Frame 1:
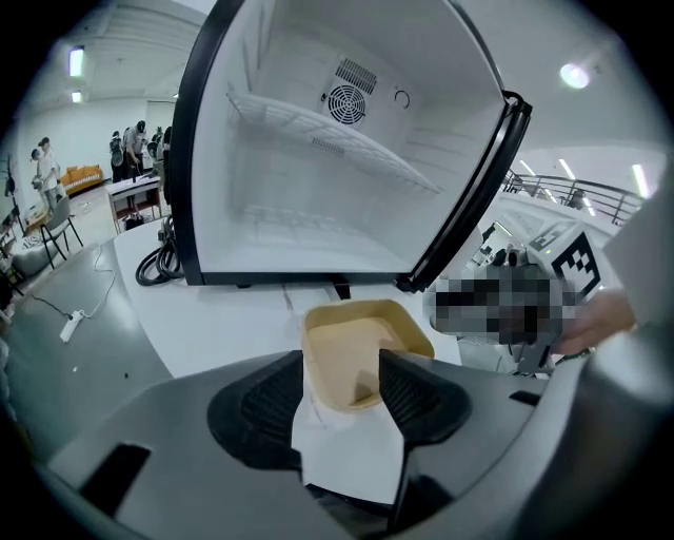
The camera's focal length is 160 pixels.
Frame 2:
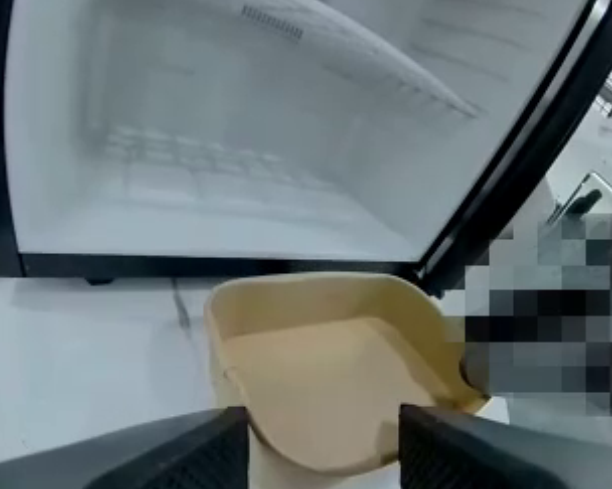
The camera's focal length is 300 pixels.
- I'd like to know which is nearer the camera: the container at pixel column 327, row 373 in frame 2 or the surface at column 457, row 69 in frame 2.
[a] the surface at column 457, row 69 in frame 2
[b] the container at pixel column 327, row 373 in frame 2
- [b]
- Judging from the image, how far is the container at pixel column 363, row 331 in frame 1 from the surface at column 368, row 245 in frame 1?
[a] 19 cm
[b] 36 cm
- [a]
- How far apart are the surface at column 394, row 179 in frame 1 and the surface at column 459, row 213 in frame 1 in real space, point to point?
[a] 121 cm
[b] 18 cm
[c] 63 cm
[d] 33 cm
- [b]
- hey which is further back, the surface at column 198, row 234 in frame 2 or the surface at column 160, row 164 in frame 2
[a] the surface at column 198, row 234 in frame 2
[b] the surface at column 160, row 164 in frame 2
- [b]
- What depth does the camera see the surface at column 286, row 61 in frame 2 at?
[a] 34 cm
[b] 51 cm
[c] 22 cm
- [a]
